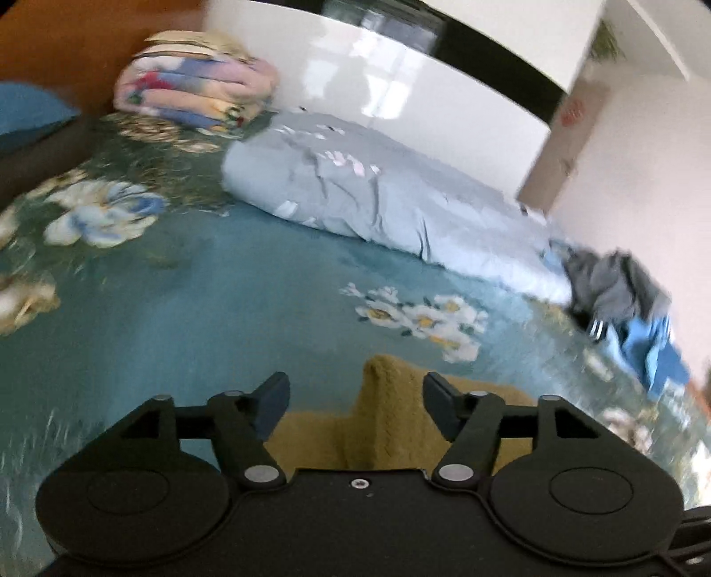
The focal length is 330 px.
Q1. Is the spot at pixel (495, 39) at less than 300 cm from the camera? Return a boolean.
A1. True

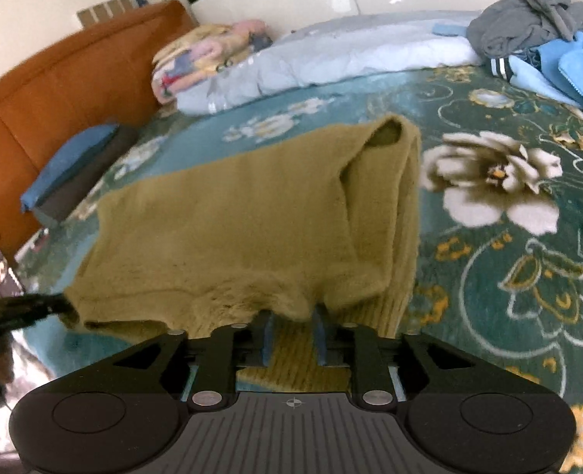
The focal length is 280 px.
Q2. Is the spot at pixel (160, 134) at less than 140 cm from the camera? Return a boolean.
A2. True

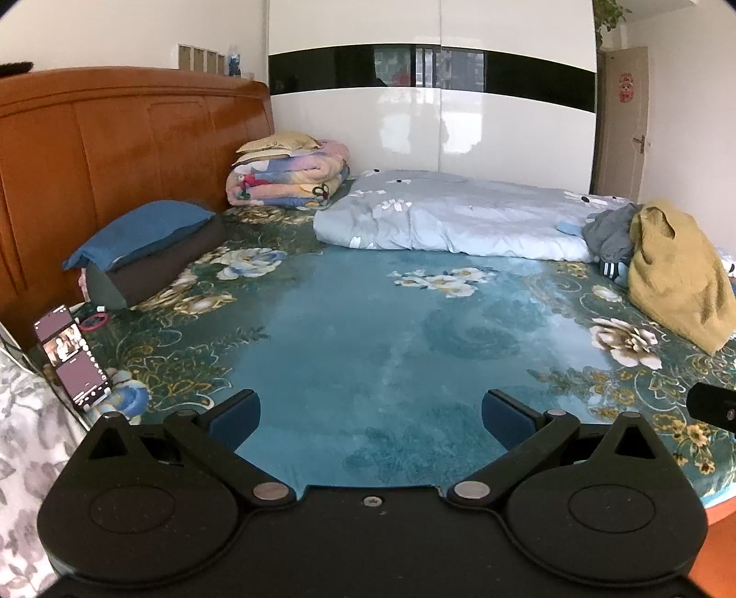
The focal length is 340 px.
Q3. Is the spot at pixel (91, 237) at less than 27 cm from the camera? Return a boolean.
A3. False

